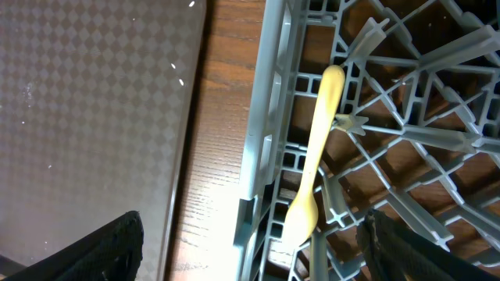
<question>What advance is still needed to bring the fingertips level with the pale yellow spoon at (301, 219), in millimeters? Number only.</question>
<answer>91</answer>
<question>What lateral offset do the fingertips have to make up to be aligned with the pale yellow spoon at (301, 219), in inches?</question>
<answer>right: 1.7</answer>
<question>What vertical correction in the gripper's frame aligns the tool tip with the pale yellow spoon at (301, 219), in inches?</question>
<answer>down: 3.0</answer>
